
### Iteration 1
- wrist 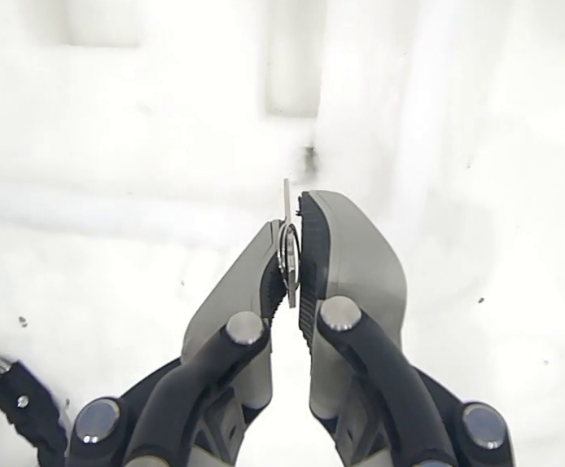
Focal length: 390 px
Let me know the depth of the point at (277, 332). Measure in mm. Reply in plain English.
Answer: Around 251 mm.
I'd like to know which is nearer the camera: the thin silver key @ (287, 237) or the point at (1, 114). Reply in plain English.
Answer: The thin silver key @ (287, 237), I think.
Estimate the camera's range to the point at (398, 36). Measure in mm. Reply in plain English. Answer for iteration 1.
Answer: It's roughly 153 mm from the lens.

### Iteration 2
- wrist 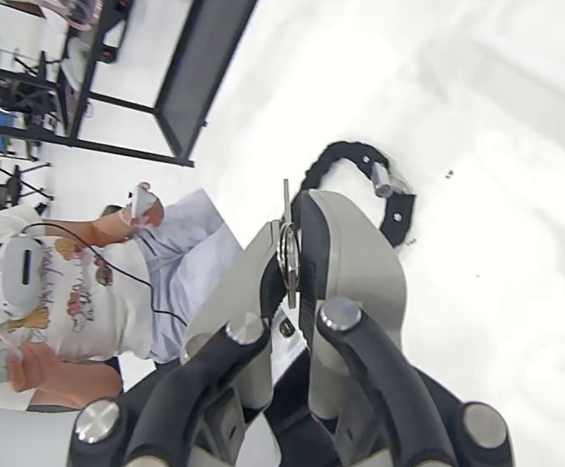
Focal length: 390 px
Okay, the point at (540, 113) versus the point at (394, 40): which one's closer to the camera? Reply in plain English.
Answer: The point at (540, 113), I think.
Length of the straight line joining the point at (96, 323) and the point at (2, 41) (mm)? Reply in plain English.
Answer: My estimate is 4567 mm.
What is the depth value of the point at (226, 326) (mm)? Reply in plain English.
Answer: About 87 mm.
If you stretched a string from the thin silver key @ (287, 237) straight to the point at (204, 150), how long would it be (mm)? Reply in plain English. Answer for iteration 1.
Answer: Looks like 84 mm.
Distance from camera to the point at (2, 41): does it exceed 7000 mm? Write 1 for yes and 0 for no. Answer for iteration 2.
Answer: 0

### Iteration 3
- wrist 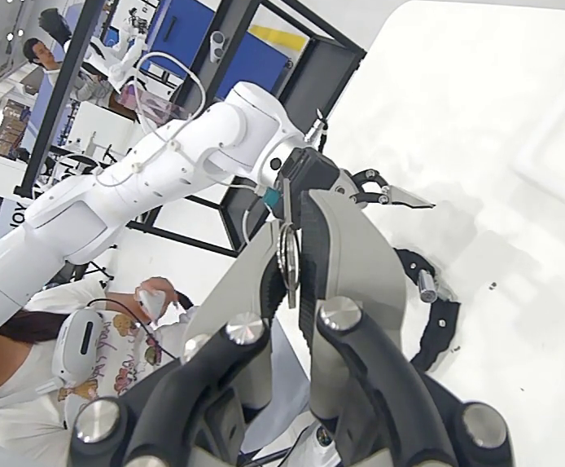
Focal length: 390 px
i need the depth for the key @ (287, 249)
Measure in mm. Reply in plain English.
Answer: Estimated at 109 mm.
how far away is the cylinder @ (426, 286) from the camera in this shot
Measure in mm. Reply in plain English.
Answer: Its depth is about 442 mm.
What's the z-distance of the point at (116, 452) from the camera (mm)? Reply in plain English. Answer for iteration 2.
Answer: I'd say 69 mm.
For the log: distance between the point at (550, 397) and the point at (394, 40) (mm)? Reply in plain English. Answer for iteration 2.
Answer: roughly 407 mm
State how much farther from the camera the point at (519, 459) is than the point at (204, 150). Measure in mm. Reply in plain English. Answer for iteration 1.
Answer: 88 mm behind.
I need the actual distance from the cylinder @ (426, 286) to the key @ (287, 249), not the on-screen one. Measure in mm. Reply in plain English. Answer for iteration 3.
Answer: They're about 374 mm apart.
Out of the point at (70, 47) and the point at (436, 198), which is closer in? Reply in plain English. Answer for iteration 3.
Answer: The point at (436, 198) is nearer the lens.
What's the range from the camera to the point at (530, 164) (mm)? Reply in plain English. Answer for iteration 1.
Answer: Maybe 177 mm.
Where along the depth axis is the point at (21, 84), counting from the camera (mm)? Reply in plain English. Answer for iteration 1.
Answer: Depth: 184 mm.
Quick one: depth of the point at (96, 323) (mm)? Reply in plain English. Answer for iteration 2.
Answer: Somewhere near 859 mm.
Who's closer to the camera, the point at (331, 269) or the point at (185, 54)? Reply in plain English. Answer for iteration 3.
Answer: Going with the point at (331, 269).
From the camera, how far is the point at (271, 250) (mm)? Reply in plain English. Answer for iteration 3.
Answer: I'd say 109 mm.
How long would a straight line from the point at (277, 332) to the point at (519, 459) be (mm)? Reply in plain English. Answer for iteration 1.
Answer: Best guess: 201 mm.
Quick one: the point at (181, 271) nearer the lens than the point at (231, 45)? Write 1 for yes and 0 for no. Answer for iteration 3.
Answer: 0
